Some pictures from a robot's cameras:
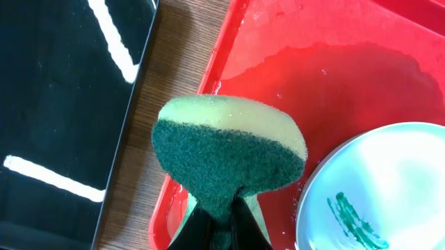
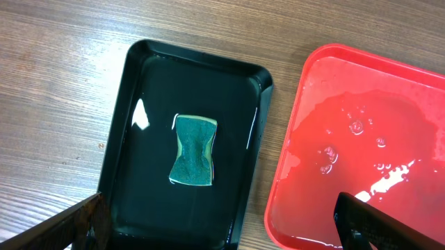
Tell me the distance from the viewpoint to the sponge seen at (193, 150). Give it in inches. 11.6
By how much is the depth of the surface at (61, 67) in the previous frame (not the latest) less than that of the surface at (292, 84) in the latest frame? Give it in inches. 5.7
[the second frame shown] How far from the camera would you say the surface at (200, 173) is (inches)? 11.6
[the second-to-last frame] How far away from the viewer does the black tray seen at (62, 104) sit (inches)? 7.4
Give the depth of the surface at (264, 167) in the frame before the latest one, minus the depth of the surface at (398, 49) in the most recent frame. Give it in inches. -10.3
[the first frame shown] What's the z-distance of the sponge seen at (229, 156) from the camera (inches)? 2.9
